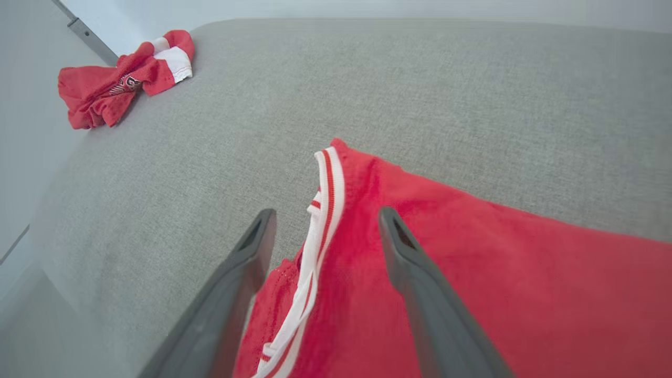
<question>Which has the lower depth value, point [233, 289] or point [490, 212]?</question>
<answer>Point [233, 289]</answer>
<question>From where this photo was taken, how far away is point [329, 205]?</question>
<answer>About 0.143 metres</answer>
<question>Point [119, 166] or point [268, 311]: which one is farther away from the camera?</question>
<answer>Point [119, 166]</answer>
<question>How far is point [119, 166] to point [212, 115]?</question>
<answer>About 0.145 metres</answer>
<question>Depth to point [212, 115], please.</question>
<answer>About 0.293 metres</answer>
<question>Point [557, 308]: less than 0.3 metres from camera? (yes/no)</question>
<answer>Yes</answer>
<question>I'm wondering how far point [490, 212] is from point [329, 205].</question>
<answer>About 0.102 metres</answer>
